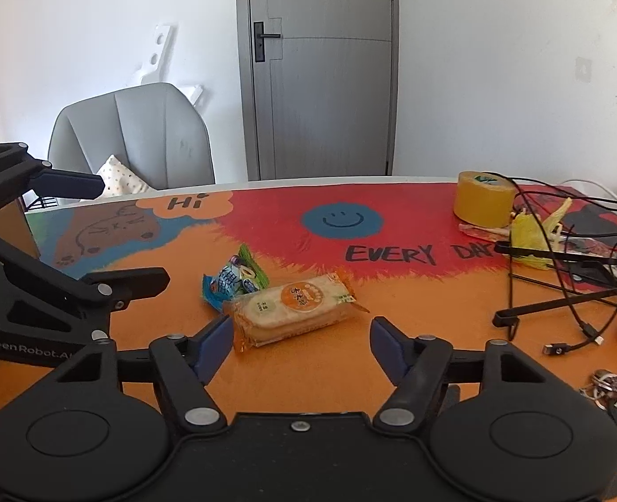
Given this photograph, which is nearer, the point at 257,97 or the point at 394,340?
the point at 394,340

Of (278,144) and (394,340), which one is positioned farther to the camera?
(278,144)

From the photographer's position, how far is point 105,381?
0.061m

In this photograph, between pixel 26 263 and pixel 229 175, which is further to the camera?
pixel 229 175

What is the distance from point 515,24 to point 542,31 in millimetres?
126

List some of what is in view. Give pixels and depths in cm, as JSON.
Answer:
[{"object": "orange cracker pack", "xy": [295, 310], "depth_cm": 23.6}, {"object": "table", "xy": [424, 304], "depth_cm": 27.2}]

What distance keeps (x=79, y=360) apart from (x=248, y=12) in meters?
1.907

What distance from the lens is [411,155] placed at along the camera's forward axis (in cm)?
165.5

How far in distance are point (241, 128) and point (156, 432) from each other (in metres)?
1.934

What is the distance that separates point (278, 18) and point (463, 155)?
1.209 m

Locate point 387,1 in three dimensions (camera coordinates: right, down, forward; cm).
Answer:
(45.5, -139.2, 143.5)

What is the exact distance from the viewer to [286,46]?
1.560m

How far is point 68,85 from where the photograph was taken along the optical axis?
1.493 m

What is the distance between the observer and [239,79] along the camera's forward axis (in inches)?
64.61

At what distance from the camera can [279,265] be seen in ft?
1.055

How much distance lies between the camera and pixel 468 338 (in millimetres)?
236

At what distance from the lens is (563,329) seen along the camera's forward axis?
0.749 ft

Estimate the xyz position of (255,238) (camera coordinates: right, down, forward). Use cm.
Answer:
(-5.8, -1.4, 36.7)
